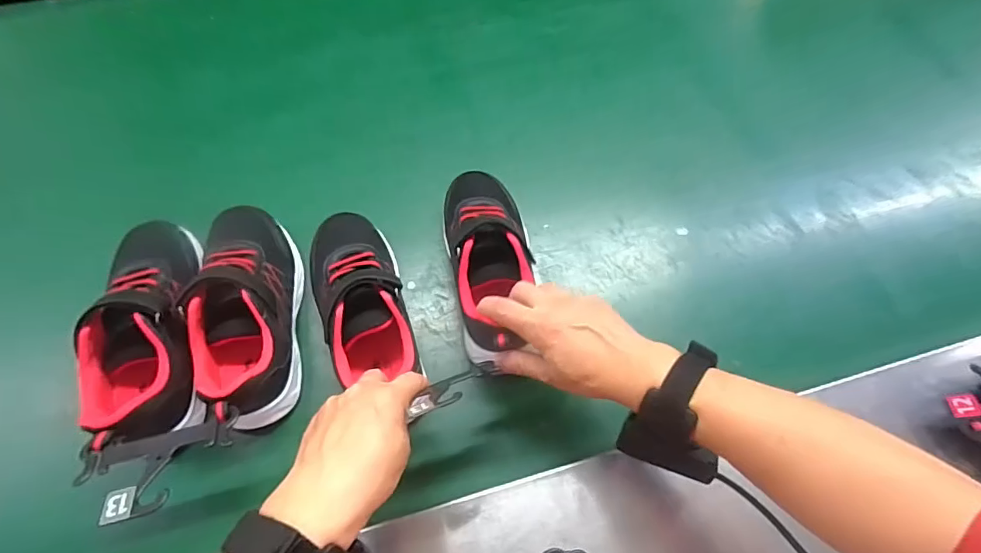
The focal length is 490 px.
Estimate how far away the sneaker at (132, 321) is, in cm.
42.4
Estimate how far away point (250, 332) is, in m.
0.399
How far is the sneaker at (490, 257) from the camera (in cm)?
46.5
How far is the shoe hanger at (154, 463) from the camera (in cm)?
34.4
